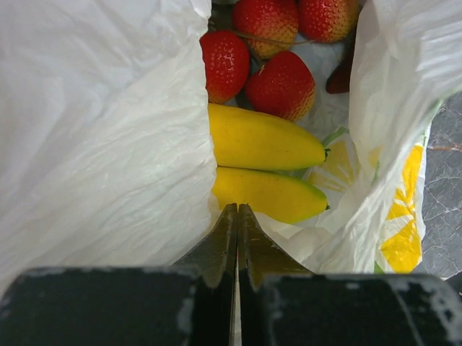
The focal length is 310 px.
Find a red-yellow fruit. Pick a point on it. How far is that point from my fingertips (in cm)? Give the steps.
Where the fingertips would meet: at (238, 213), depth ≈ 14.9 cm
Red-yellow fruit: at (263, 18), depth ≈ 17.1 cm
Ahead = object depth - fingertip depth = 17.1 - 14.9 = 2.2 cm
Right of the fingertips ≈ 1.4 cm
Down from the fingertips ≈ -10.4 cm
Straight-line distance = sqrt(ahead^2 + right^2 + down^2) = sqrt(2.2^2 + 1.4^2 + (-10.4)^2) = 10.7 cm
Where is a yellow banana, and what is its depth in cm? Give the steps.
Location: (261, 142)
Opposite edges: (263, 169), (268, 115)
Size in pixels = sqrt((268 - 263)^2 + (169 - 115)^2) = 54 px
Actual size ≈ 2.9 cm
Distance from the camera = focal length * actual size / size in pixels = 310 * 2.9 / 54 = 16.6 cm
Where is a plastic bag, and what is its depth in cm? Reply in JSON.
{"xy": [92, 194], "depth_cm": 15.5}
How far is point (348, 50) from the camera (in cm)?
20.5
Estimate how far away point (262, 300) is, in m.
0.033
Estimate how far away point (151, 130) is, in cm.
15.7
